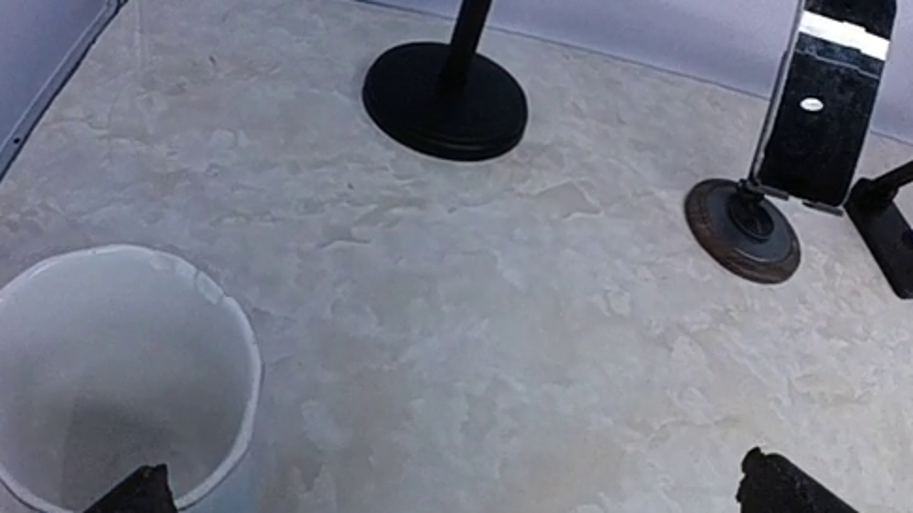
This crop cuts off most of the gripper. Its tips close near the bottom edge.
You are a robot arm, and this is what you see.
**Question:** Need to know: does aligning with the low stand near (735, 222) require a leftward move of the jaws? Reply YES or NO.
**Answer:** NO

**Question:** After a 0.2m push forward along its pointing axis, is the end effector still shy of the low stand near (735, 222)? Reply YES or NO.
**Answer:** YES

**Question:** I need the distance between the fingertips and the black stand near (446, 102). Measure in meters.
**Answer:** about 0.351m

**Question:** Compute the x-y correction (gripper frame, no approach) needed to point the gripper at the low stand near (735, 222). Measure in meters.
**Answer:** 0.192m right, 0.125m down

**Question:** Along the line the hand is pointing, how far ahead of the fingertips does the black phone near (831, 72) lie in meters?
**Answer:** about 0.285m

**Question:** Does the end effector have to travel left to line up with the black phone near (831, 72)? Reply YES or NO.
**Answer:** NO

